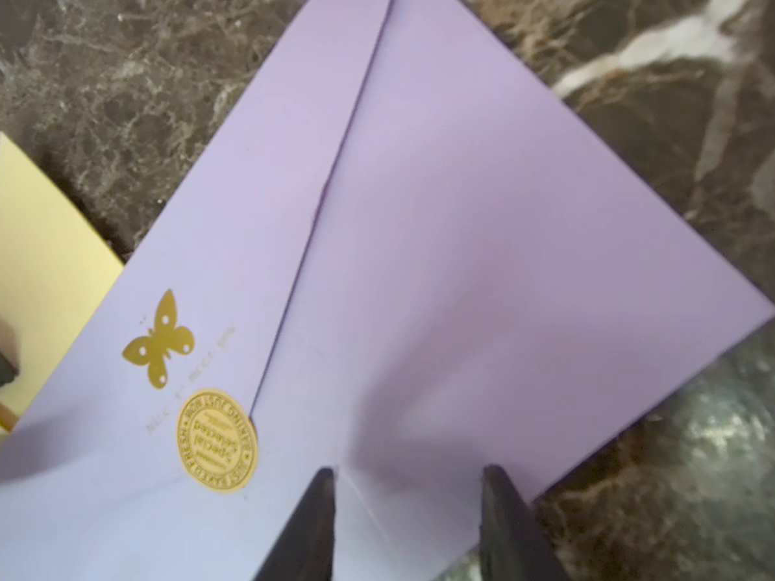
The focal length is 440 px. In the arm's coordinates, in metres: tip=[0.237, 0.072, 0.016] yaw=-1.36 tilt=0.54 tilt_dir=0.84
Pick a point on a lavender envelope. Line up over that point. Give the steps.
Lavender envelope: pixel (412, 253)
Spot straight below the gripper: (419, 475)
Error right in the picture ≈ -0.001 m
Error up in the picture ≈ 0.049 m
Picture right, in the arm's axes = (cos(yaw), sin(yaw)) = (cos(-1.36), sin(-1.36)) = (0.209, -0.978)
Picture up, in the arm's axes = (-sin(yaw), cos(yaw)) = (0.978, 0.209)
Move = error right × picture right + error up × picture up = -0.001 × (0.209, -0.978) + 0.049 × (0.978, 0.209) = (0.048, 0.011) m
Target = tip + move = (0.237, 0.072) + (0.048, 0.011) = (0.285, 0.083) m
Length of the move = √(0.048² + 0.011²) = 0.049 m
Lined up before the move (within 0.02 m)? 0.049 ≥ 0.02, so no
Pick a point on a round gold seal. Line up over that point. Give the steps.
Round gold seal: pixel (217, 445)
Spot straight below the gripper: (419, 475)
Error right in the picture ≈ -0.055 m
Error up in the picture ≈ 0.000 m
Picture right, in the arm's axes = (cos(yaw), sin(yaw)) = (cos(-1.36), sin(-1.36)) = (0.209, -0.978)
Picture up, in the arm's axes = (-sin(yaw), cos(yaw)) = (0.978, 0.209)
Move = error right × picture right + error up × picture up = -0.055 × (0.209, -0.978) + 0.000 × (0.978, 0.209) = (-0.011, 0.054) m
Target = tip + move = (0.237, 0.072) + (-0.011, 0.054) = (0.226, 0.126) m
Length of the move = √((-0.011)² + 0.054²) = 0.055 m
Lined up before the move (within 0.02 m)? 0.055 ≥ 0.02, so no
